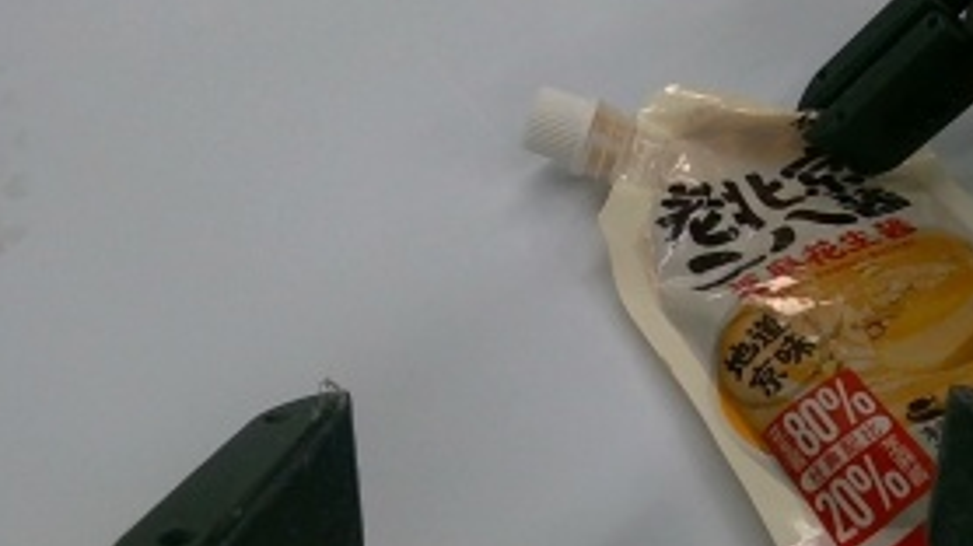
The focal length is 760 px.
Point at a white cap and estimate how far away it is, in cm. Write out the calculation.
Position in the image: (558, 127)
Endpoints: (553, 159), (570, 95)
Span in the image = √((570 - 553)² + (159 - 95)²) = 66 px
Real span ≈ 1.7 cm
Depth = focal length × real span / span in the image = 760 × 1.7 / 66 = 19.6 cm
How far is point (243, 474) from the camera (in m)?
0.074
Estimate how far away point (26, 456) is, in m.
0.176
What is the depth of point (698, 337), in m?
0.176
